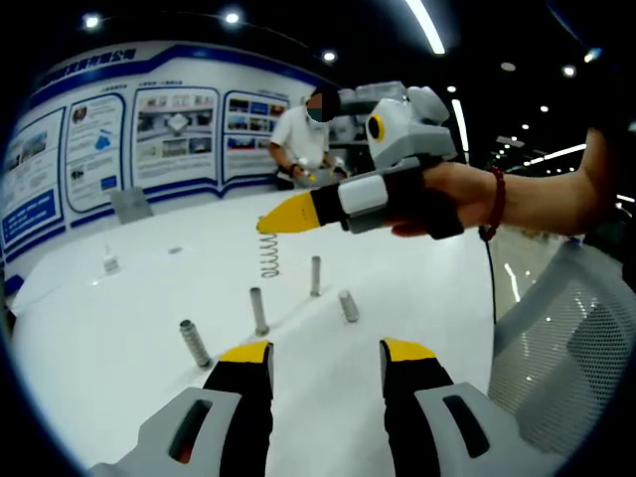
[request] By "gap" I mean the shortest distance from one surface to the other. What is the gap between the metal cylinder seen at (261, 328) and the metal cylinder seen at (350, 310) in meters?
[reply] 0.093
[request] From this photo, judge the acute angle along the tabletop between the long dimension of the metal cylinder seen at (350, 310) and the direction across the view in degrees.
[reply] 78
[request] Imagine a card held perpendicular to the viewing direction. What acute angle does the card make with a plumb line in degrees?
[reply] 20
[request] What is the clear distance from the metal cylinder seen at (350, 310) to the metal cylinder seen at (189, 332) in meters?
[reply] 0.162
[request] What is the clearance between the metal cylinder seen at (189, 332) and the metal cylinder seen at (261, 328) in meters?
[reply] 0.064
